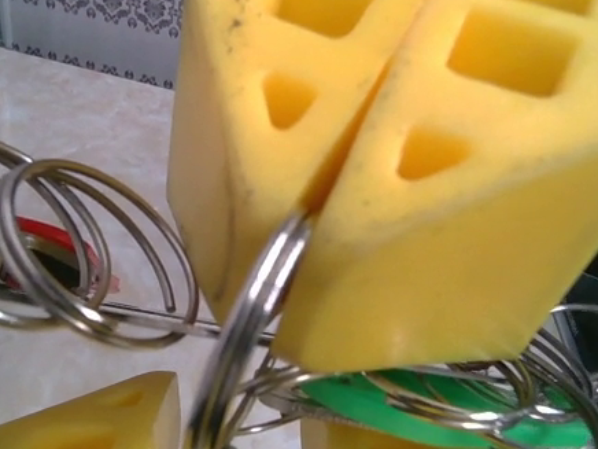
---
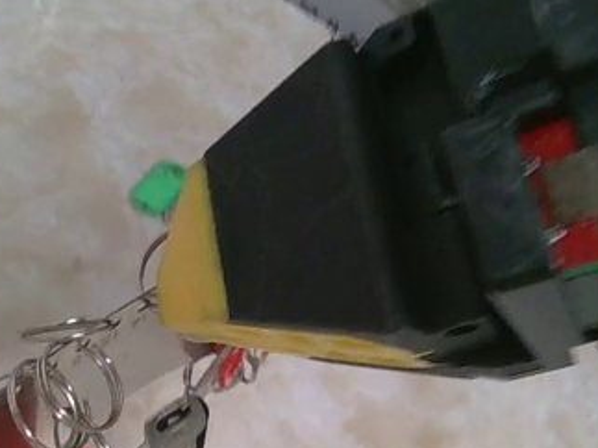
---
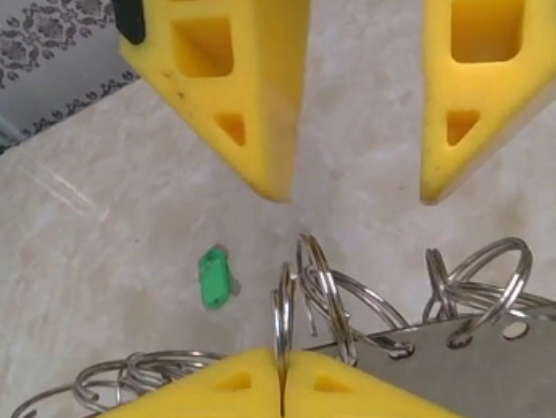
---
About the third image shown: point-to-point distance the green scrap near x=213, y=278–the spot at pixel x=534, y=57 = 39cm
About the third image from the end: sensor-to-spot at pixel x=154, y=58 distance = 74cm
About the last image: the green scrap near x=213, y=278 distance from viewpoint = 47cm
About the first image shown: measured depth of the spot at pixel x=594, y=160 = 5cm
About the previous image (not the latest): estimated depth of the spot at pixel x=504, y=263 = 10cm
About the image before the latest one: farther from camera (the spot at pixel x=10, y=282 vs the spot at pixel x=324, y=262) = the spot at pixel x=10, y=282
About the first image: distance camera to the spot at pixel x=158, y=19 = 71cm
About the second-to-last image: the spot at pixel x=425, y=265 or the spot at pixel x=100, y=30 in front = the spot at pixel x=425, y=265
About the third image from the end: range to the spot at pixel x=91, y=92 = 63cm
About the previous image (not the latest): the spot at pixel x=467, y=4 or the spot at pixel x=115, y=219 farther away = the spot at pixel x=115, y=219
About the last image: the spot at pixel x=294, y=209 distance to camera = 47cm
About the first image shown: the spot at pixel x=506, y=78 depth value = 6cm
